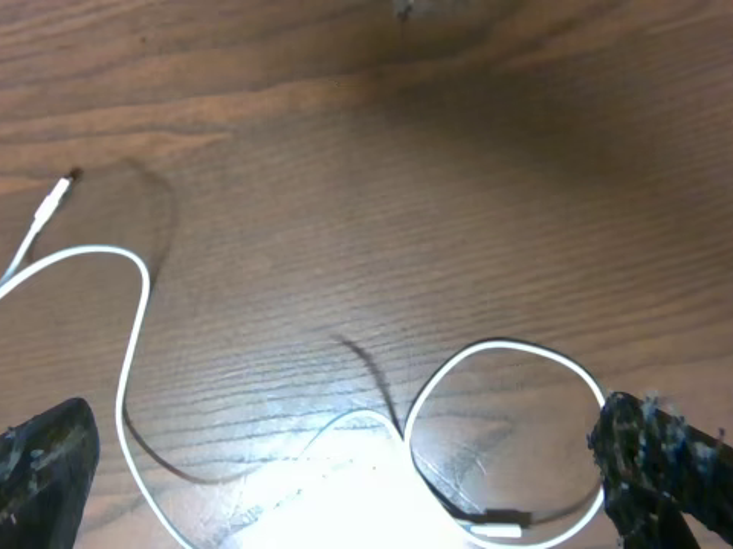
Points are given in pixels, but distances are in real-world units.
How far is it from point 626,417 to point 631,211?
199 mm

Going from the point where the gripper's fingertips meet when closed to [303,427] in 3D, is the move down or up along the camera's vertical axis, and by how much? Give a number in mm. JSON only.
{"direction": "down", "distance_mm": 47}

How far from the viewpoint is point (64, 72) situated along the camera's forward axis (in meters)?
0.258

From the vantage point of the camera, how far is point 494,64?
10.06 inches

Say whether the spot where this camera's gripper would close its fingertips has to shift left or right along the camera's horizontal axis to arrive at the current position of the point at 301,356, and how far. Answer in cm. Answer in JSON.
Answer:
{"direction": "left", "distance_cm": 2.9}

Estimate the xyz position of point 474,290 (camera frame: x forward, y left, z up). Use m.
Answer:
(0.259, -0.055, -0.008)

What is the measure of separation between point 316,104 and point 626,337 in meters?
0.199

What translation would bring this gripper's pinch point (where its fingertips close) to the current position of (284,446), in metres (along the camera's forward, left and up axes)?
(0.169, 0.038, -0.058)

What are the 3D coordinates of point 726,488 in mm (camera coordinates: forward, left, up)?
(68, -47, -28)

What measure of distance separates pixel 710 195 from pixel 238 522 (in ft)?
0.976

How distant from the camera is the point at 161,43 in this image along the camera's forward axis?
25.7 cm

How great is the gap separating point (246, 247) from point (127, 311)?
7.5 centimetres

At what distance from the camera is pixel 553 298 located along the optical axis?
259mm

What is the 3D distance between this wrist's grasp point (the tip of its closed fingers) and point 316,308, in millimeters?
168

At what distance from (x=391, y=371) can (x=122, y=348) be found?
0.480 ft

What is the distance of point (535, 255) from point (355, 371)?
110mm

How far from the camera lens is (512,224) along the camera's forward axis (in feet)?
0.846

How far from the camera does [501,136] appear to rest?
257 millimetres

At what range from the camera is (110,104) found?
10.16 inches

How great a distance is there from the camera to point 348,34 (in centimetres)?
25.6

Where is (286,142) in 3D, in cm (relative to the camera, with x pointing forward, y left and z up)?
(25.8, 4.2, 6.9)

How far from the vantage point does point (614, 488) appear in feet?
0.291
